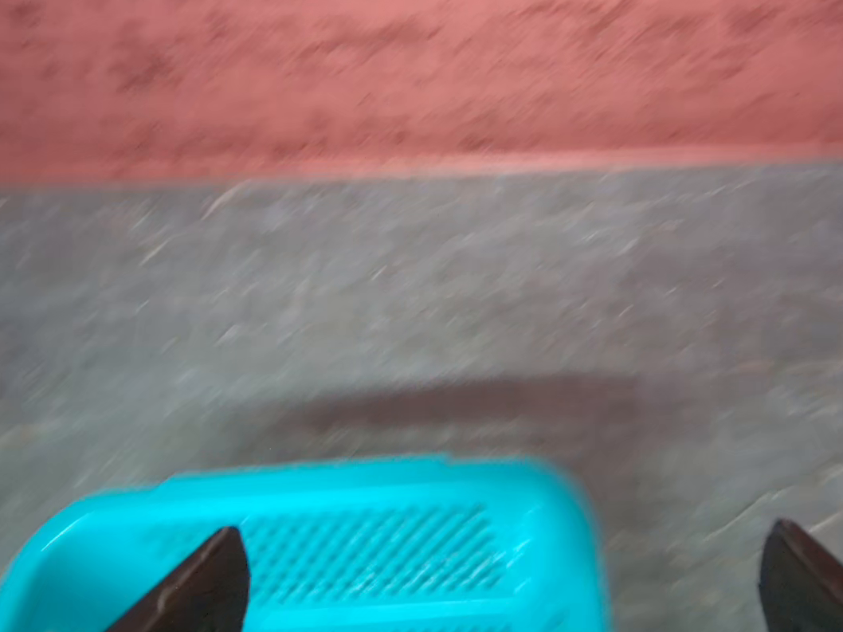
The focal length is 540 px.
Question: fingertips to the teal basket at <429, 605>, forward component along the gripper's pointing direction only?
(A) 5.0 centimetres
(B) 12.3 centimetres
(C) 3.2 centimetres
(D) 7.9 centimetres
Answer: (B) 12.3 centimetres

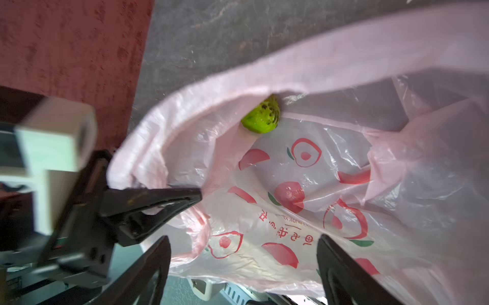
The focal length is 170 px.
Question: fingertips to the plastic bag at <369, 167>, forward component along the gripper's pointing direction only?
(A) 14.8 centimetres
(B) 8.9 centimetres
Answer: (A) 14.8 centimetres

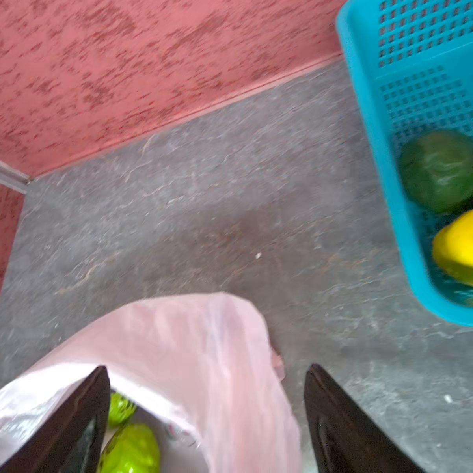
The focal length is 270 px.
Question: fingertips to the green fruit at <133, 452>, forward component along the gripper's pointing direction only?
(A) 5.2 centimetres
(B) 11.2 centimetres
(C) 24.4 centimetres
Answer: (B) 11.2 centimetres

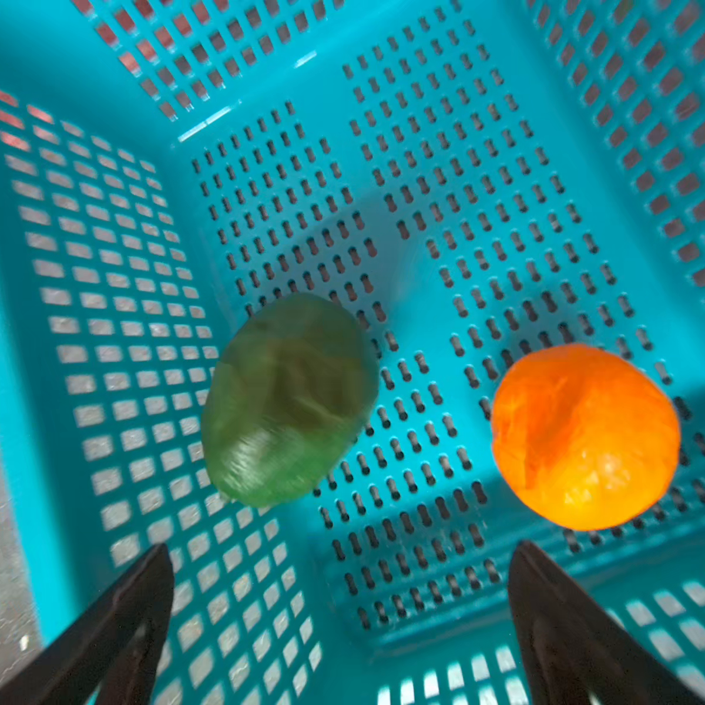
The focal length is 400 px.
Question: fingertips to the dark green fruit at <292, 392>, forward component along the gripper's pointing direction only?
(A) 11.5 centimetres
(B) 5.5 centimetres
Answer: (B) 5.5 centimetres

